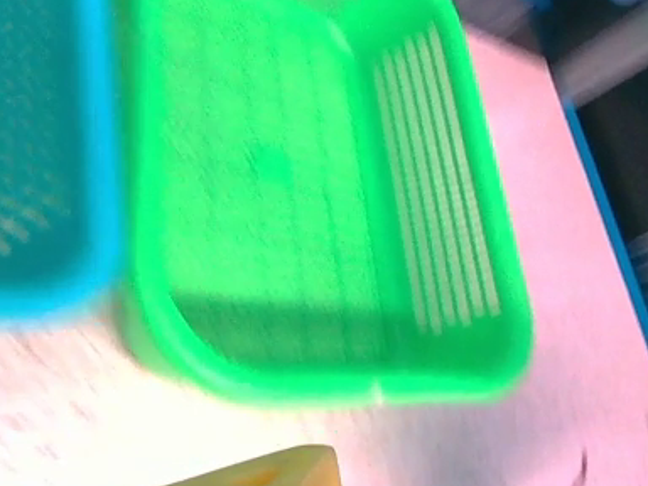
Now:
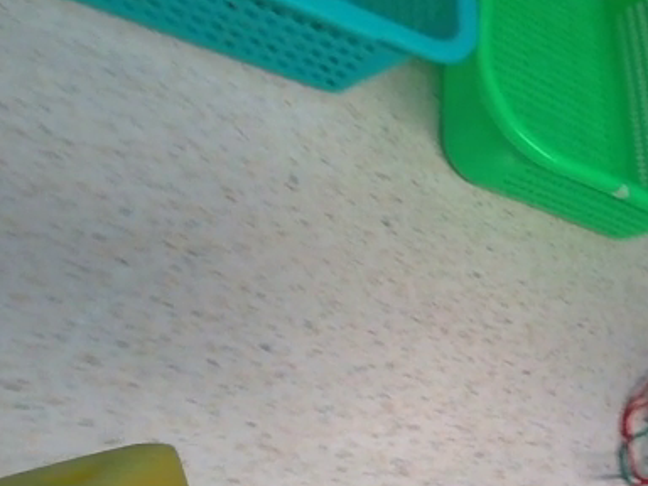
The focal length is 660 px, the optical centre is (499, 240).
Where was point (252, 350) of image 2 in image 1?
out of view
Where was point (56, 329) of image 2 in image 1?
out of view
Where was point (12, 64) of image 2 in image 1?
out of view
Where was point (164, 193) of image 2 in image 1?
out of view
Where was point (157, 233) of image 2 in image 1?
out of view
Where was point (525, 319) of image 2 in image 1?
out of view
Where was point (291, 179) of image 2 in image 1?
out of view
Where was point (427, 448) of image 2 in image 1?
out of view
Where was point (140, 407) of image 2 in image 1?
out of view
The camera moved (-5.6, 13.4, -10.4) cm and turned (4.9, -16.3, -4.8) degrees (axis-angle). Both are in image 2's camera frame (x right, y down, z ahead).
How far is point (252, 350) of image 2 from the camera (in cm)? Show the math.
Same point in image 1: out of view, so can't triangulate
Depth ≈ 33.6 cm
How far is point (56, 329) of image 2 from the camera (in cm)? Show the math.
Same point in image 1: out of view, so can't triangulate
Depth ≈ 28.7 cm
